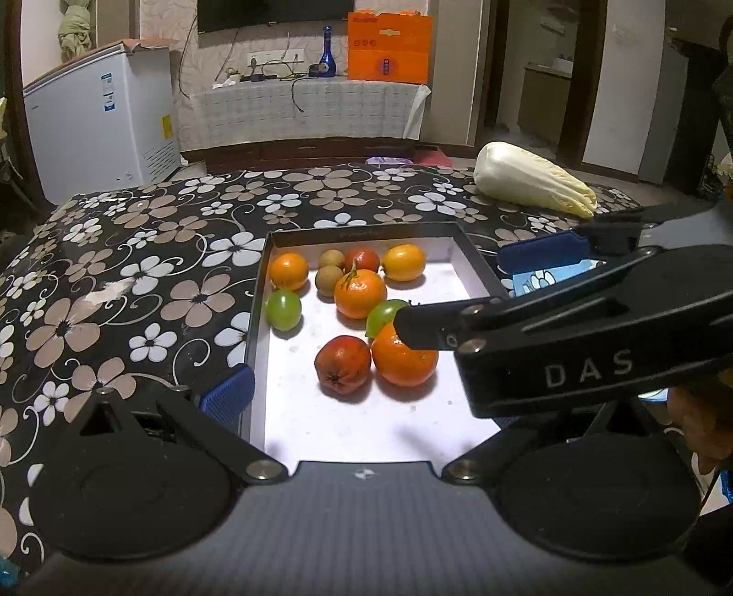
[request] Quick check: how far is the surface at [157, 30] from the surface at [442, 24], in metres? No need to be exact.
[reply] Just about 1.77 metres.
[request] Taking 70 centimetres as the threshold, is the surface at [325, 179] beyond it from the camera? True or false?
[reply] false
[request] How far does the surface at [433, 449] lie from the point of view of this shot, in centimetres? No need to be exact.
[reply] It's about 18 centimetres away.
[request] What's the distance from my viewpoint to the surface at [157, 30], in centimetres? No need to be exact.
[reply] Somewhere near 136 centimetres.
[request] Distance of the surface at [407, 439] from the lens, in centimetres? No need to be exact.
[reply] I'd estimate 18 centimetres.
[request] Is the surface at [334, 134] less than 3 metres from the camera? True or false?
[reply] true
